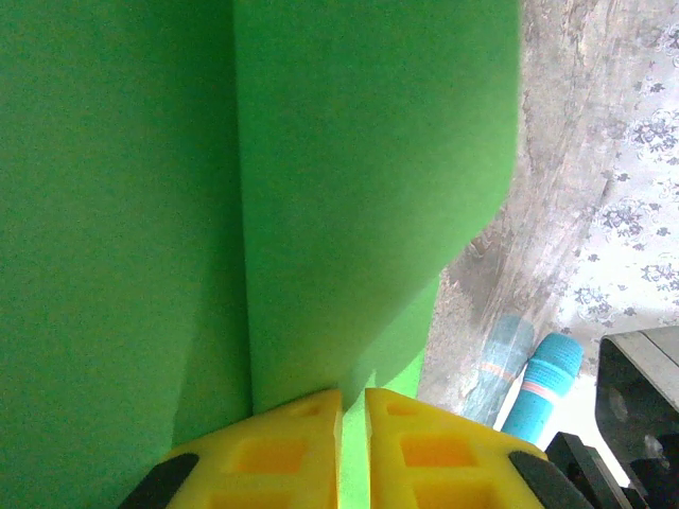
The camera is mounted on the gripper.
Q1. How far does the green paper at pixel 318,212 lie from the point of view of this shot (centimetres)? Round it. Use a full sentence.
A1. In camera coordinates, the green paper at pixel 318,212 has a depth of 7cm.

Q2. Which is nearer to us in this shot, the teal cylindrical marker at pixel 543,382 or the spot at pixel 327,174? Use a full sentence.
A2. Checking the teal cylindrical marker at pixel 543,382 against the spot at pixel 327,174, the one with less depth is the spot at pixel 327,174.

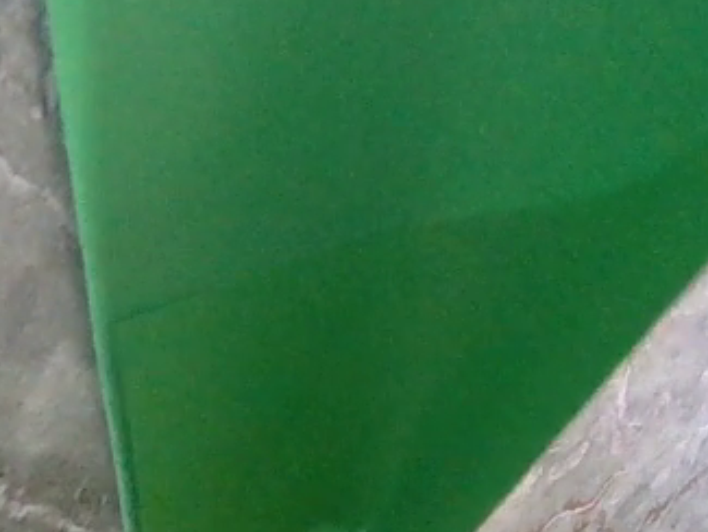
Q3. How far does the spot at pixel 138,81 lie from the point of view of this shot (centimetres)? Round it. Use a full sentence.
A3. In camera coordinates, the spot at pixel 138,81 has a depth of 7cm.

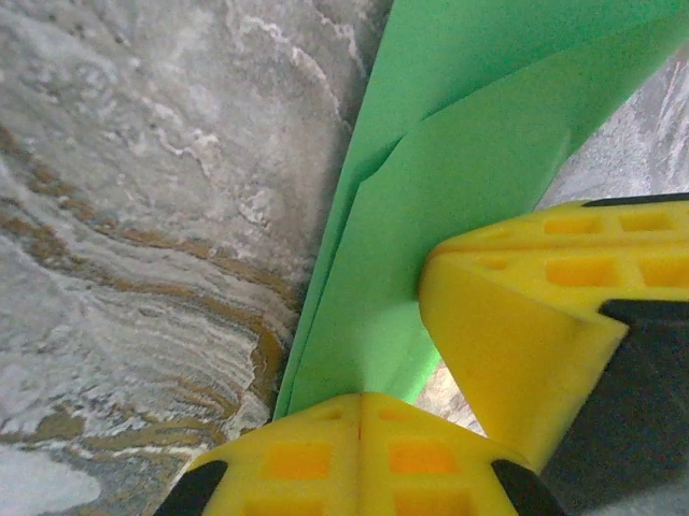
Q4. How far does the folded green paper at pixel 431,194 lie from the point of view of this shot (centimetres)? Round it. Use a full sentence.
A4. In camera coordinates, the folded green paper at pixel 431,194 has a depth of 8cm.

